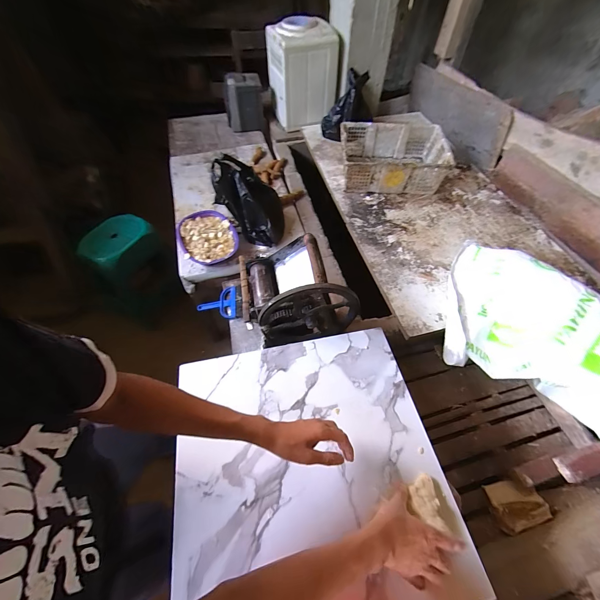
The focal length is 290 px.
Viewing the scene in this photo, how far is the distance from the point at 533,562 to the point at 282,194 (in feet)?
4.942

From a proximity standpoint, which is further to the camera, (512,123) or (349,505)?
(512,123)

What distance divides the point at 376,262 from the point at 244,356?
680 millimetres

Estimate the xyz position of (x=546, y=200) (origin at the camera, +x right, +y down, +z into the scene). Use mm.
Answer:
(1057, -427, 1229)

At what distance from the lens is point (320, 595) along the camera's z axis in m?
0.329

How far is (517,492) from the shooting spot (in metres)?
0.817

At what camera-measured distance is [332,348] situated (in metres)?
0.690

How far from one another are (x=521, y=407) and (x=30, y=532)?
4.088ft

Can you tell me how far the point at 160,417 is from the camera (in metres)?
0.401

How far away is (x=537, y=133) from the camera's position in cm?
116.0

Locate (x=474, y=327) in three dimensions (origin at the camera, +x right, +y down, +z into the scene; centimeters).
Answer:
(54.8, 8.5, 89.8)

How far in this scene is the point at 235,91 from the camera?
62.27 inches

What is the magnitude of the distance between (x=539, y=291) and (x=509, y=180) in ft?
2.553

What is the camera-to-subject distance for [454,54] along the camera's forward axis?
159.1cm

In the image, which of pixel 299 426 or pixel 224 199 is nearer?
pixel 299 426

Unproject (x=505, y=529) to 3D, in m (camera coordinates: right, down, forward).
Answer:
(0.555, 0.621, 0.776)

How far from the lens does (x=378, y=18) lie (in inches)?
56.59

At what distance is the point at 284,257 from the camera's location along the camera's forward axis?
827 millimetres

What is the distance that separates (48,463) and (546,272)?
3.789 ft

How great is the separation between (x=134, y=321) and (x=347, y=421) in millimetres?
1573

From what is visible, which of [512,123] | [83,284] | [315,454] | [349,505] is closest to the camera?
[315,454]

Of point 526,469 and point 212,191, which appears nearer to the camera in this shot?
point 526,469

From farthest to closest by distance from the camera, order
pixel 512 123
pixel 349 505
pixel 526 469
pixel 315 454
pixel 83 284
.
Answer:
pixel 83 284, pixel 512 123, pixel 526 469, pixel 349 505, pixel 315 454
